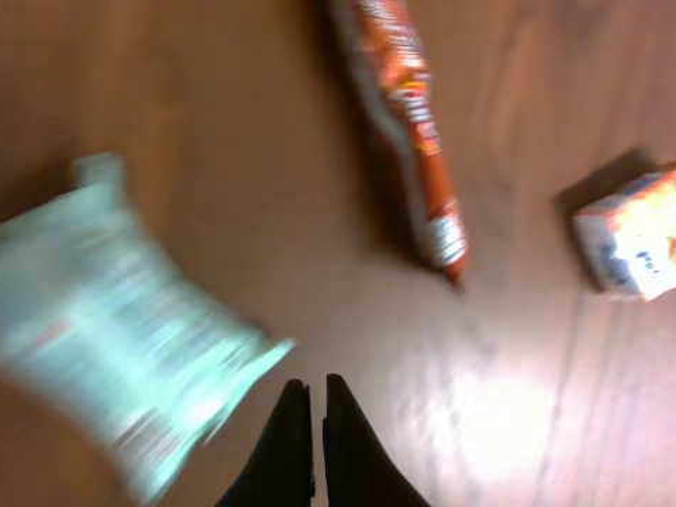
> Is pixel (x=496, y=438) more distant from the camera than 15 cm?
Yes.
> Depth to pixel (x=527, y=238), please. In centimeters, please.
About 26.0 cm.
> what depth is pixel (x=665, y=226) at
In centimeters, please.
About 25.0 cm.
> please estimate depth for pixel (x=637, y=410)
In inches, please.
About 10.9 in.
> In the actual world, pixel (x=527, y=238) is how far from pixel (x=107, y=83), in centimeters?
About 22.7 cm.
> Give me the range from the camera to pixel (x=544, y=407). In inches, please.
About 10.2 in.
